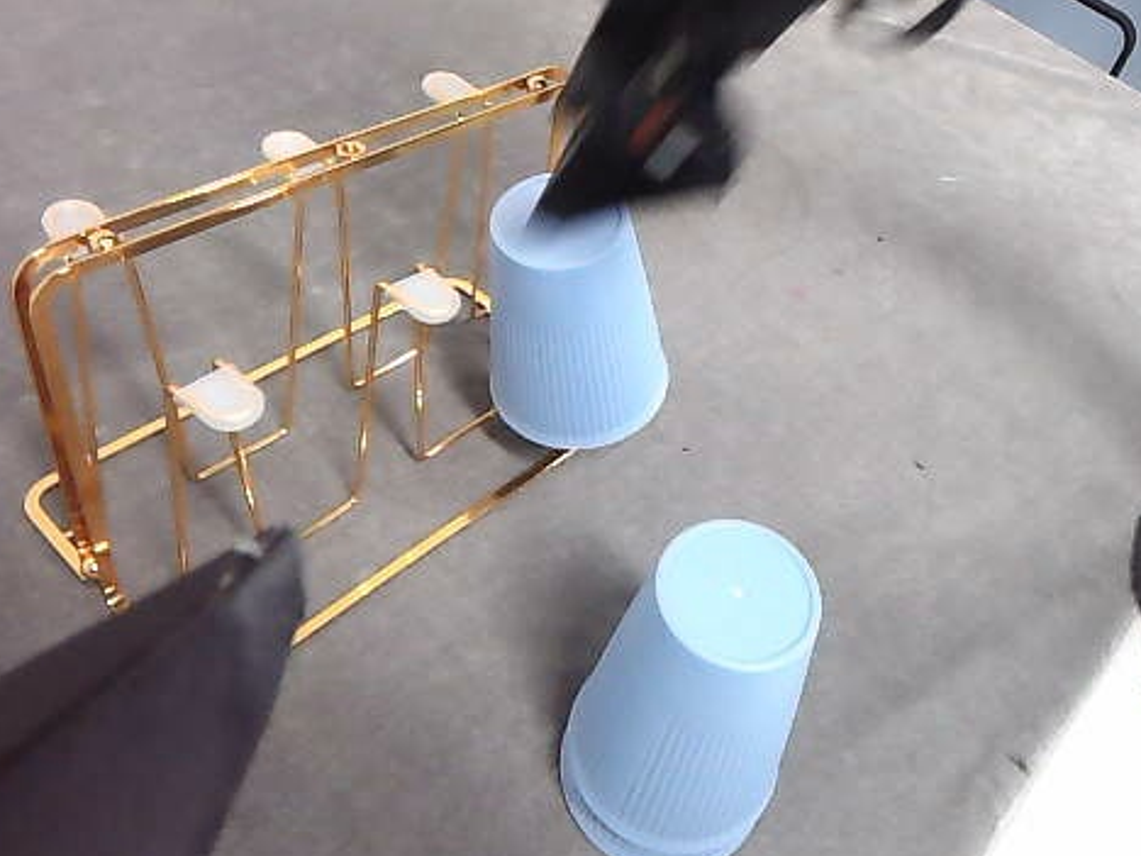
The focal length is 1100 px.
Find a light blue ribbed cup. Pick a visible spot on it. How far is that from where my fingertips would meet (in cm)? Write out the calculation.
Where the fingertips would meet: at (729, 552), depth ≈ 12.3 cm
Light blue ribbed cup: at (683, 710), depth ≈ 36.5 cm
Forward = object depth − fingertip depth = 36.5 − 12.3 = 24.2 cm
Right of the fingertips ≈ -1.3 cm
Down from the fingertips ≈ 11.0 cm
Total distance = √(forward² + right² + down²) = √(24.2² + (-1.3)² + 11.0²) = 26.6 cm
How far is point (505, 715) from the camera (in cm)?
45.0
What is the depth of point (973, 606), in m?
0.54
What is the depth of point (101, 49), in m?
0.69
